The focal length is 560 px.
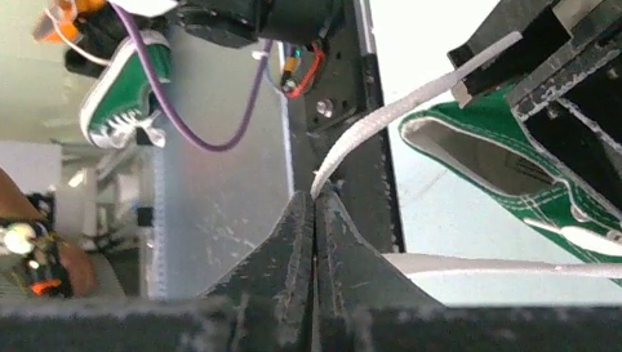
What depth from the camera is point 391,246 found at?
0.389 metres

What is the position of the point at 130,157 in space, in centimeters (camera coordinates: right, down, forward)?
(-29.2, -3.0, 90.4)

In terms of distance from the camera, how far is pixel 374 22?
0.416 meters

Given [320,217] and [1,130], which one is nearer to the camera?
[320,217]

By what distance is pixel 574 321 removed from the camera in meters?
0.034

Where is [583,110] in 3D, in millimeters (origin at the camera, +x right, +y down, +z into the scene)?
(76, -18, 152)

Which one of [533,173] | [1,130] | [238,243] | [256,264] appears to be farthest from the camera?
[1,130]

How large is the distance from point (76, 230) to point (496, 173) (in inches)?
36.60

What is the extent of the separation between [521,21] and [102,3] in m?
0.802

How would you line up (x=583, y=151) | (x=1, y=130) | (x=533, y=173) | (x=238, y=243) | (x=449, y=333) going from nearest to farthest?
(x=449, y=333), (x=583, y=151), (x=533, y=173), (x=238, y=243), (x=1, y=130)

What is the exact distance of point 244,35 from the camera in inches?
15.55

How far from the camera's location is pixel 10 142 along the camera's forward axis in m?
2.036

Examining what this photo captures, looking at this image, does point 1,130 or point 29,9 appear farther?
point 1,130

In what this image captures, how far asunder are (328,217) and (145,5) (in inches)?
11.18

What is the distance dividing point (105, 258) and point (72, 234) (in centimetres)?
7.5

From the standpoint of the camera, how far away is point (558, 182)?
223mm

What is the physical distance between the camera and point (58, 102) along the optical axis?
1.887 metres

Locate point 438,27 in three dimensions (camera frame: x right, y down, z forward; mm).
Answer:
(84, -98, 360)

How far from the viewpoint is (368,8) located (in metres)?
0.421

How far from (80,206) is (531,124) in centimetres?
100.9

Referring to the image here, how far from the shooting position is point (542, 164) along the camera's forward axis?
9.30 inches

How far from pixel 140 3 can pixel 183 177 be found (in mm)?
398

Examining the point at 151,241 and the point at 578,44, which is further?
the point at 151,241
